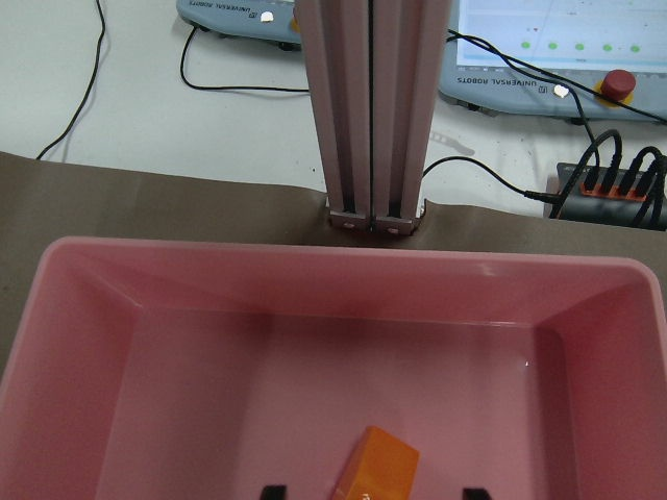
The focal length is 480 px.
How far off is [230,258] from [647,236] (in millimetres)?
296

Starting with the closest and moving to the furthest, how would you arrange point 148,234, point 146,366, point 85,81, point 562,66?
point 146,366 < point 148,234 < point 562,66 < point 85,81

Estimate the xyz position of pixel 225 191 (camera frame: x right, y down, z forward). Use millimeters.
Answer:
(-89, -47, 392)

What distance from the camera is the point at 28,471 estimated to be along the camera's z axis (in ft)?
0.833

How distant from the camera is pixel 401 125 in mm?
252

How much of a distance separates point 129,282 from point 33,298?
0.064m

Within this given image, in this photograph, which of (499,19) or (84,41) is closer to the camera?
(499,19)

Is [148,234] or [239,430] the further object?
[148,234]

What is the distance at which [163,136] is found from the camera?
0.555 meters

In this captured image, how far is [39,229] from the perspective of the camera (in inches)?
15.56

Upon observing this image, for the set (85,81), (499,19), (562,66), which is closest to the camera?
(562,66)

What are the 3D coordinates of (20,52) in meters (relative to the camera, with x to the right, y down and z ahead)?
(-0.412, -0.257, 0.628)

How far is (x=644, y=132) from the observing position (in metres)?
0.502

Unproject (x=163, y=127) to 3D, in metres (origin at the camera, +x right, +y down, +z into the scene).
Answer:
(-0.200, -0.141, 0.560)

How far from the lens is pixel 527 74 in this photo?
506 mm

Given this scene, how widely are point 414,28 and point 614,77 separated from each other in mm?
376

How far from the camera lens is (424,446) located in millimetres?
304

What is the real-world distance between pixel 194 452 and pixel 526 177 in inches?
15.67

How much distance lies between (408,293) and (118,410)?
0.697 ft

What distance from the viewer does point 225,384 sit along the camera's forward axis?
0.329 meters

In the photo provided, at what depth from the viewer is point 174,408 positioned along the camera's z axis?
1.066ft

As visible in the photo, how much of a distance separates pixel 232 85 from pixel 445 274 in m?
0.417

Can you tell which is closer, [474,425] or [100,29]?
[474,425]
